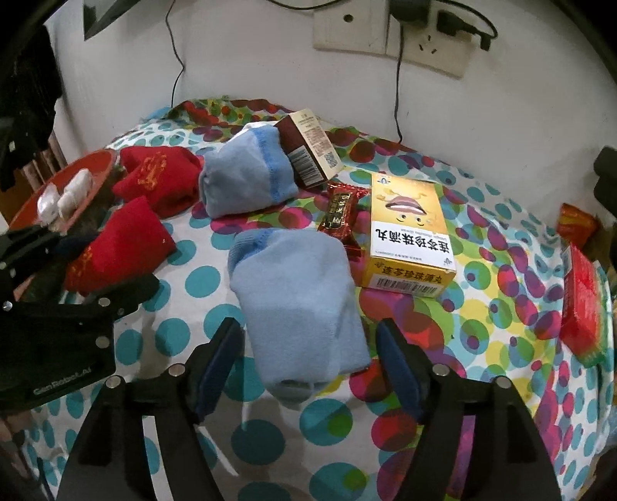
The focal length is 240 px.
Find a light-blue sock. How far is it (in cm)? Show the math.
Position in the image: (290, 279)
Endpoints: (246, 325), (354, 291)
Size in pixels = √((354 − 246)² + (325 − 291)²) = 113 px
Physical size ≈ 4.9 cm
Depth = focal length × physical size ÷ size in pixels = 240 × 4.9 ÷ 113 = 10.4 cm
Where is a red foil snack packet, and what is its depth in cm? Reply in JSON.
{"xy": [341, 212], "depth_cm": 14.9}
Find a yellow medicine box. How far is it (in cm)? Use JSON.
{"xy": [410, 258], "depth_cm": 11.4}
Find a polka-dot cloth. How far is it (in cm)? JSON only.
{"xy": [350, 441], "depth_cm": 8.6}
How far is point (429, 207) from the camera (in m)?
0.140
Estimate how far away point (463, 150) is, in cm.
20.3
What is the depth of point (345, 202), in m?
0.154
